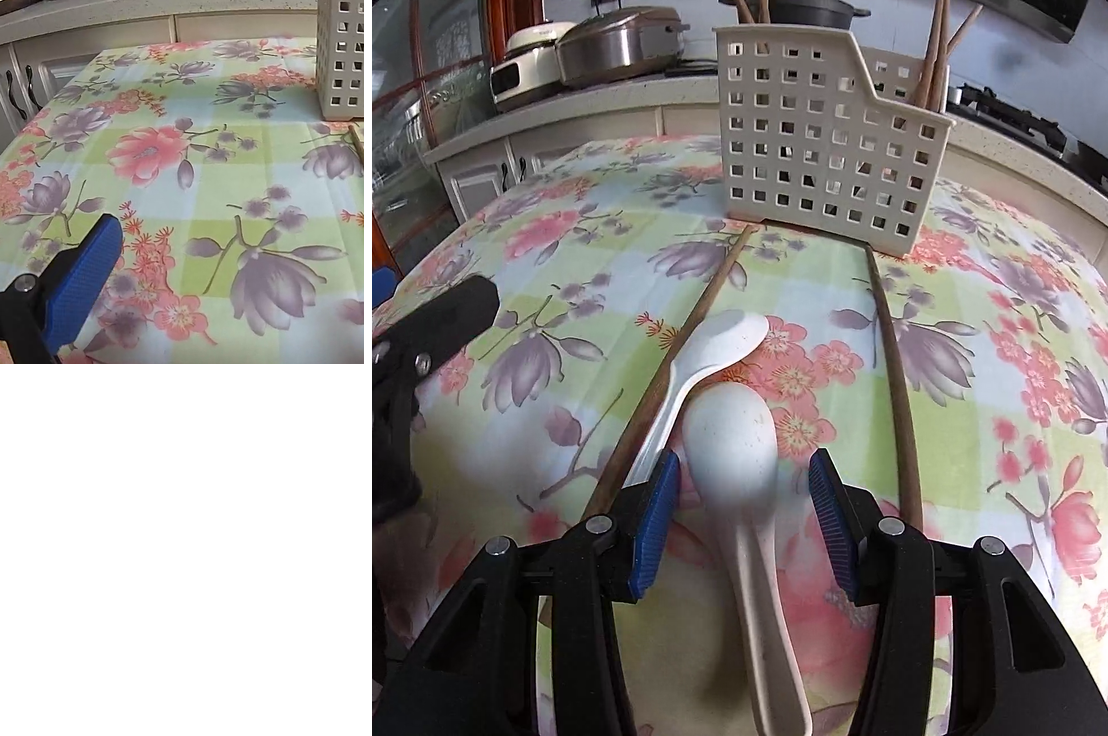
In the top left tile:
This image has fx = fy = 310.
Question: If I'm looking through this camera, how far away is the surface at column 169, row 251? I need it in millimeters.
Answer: around 202 mm

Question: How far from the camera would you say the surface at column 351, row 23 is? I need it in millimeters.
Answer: around 203 mm

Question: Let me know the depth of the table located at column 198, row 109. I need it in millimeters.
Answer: around 328 mm

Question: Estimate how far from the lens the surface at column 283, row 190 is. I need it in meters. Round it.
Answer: around 0.22 m

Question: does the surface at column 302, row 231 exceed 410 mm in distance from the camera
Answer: no

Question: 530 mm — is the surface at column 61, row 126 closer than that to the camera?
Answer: yes

